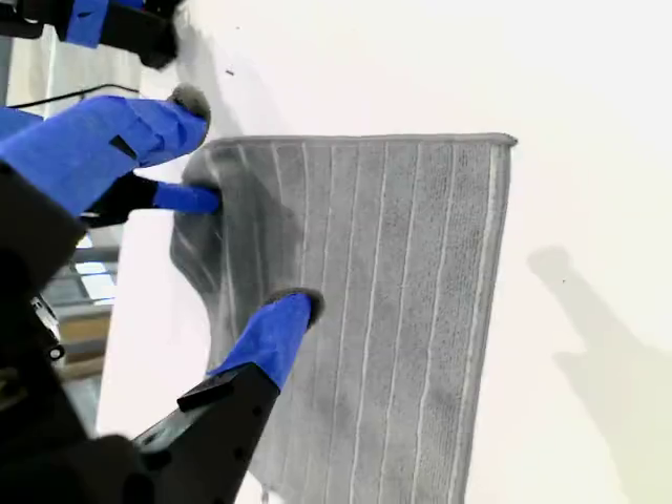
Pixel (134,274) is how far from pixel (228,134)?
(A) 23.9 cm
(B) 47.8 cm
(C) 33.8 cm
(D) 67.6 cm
C
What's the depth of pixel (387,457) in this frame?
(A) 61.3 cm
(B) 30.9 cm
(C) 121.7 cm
B
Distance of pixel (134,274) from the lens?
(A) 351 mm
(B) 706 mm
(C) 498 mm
B
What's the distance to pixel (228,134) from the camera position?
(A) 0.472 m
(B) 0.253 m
A
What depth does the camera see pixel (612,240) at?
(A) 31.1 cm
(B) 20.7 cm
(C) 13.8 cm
B
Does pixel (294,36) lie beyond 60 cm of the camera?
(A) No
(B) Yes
A
